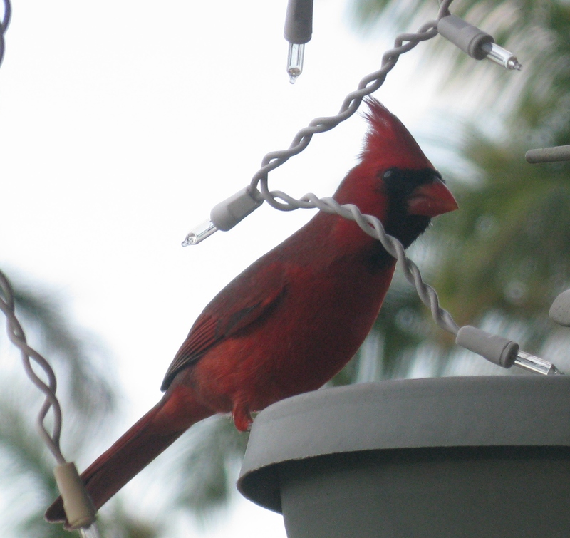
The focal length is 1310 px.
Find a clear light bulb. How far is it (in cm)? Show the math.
Pixel: (536, 364)
Edges: (516, 358), (563, 374)
Size in pixels = √((563 − 516)² + (374 − 358)²) = 50 px
Physical size ≈ 1.7 cm
Distance from the camera = focal length × physical size / size in pixels = 1310 × 1.7 / 50 = 44.5 cm
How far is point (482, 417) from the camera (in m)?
0.432
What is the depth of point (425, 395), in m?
0.439
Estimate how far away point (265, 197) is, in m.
0.507
